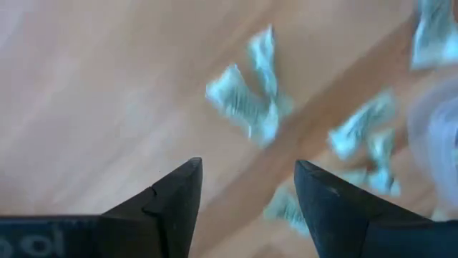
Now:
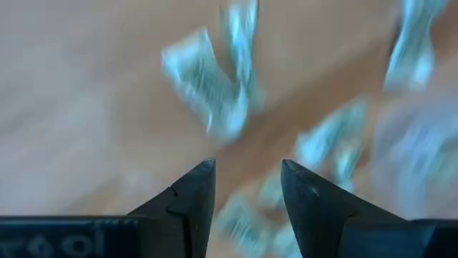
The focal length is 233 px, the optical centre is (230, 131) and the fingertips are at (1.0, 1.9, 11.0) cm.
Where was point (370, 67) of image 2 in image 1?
[392, 55]
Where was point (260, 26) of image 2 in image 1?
[281, 47]
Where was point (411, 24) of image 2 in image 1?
[432, 4]
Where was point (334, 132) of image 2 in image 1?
[363, 123]
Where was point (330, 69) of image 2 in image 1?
[350, 67]
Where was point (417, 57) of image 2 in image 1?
[442, 37]
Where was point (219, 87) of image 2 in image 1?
[252, 104]
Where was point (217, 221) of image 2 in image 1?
[268, 209]
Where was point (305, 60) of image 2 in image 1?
[323, 65]
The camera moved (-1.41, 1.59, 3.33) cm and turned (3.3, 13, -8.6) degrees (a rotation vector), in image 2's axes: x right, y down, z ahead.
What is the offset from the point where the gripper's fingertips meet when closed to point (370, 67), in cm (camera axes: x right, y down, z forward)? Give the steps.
In image 1: (392, 55)
Lens distortion: small
Without the rotation = (392, 55) rotated by (-3.3, -13, 8.6) degrees = (329, 96)
Parallax in x = 329 - 370 = -41 px
Pixels from centre = 329 - 230 = 99 px
Depth = (focal length * move right - pixels from centre * move ahead) / parallax = (233 * (-1.41) - 99 * 3.33) / (-41) = (-328.53 - 329.67) / (-41) = -658.2 / (-41) = 16.1 cm
Right of the camera = (x - centre x) * depth / focal length = (370 - 230) * 16.1 / 233 = 9.7 cm
Down from the camera = (y - centre y) * depth / focal length = (67 - 131) * 16.1 / 233 = -4.4 cm
Offset = (right, down, depth) - fingertips = (9.7, -4.4, 16.1) - (1.0, 1.9, 11.0) = (8.7, -6.3, 5.1) cm
Between the fingers? no
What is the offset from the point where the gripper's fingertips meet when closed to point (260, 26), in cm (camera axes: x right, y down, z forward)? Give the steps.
In image 1: (281, 47)
Lens distortion: small
Without the rotation = (281, 47) rotated by (-3.3, -13, 8.6) degrees = (237, 68)
Parallax in y = 68 - 26 = 42 px
Pixels from centre = 68 - 131 = -63 px
Depth = (focal length * move down - pixels from centre * move ahead) / parallax = (233 * 1.59 - (-63) * 3.33) / 42 = (370.47 - (-209.79)) / 42 = 580.26 / 42 = 13.8 cm
Right of the camera = (x - centre x) * depth / focal length = (260 - 230) * 13.8 / 233 = 1.8 cm
Down from the camera = (y - centre y) * depth / focal length = (26 - 131) * 13.8 / 233 = -6.2 cm
Offset = (right, down, depth) - fingertips = (1.8, -6.2, 13.8) - (1.0, 1.9, 11.0) = (0.8, -8.1, 2.8) cm
Between the fingers? no
